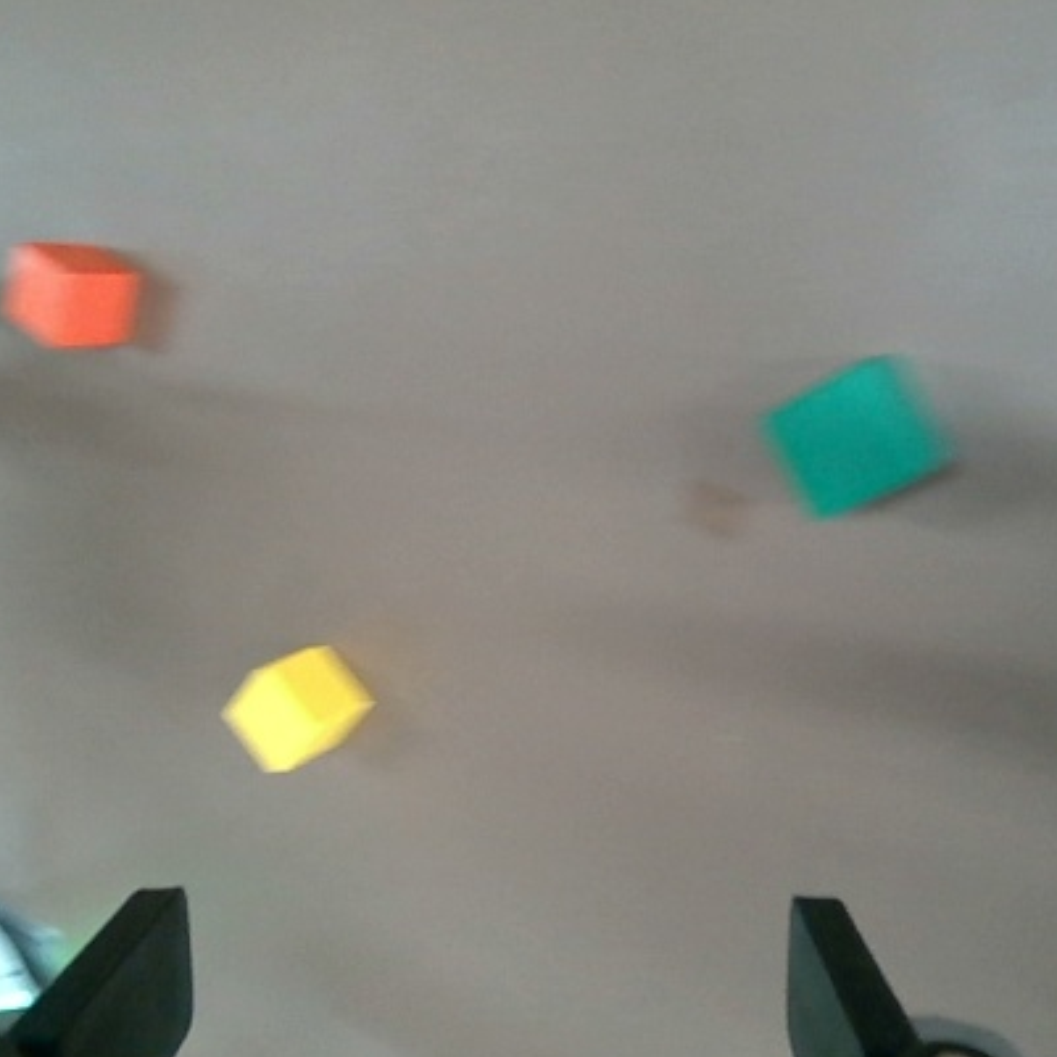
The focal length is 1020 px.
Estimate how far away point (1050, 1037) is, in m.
0.461
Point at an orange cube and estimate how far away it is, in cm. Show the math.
Location: (69, 293)
Edges: (6, 295), (135, 295)
Apparent size = 135 - 6 = 129 px
Real size ~ 8.1 cm
Distance from the camera = focal length * real size / apparent size = 1020 * 8.1 / 129 = 64.0 cm
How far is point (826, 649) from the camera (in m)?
0.474
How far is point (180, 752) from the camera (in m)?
0.743
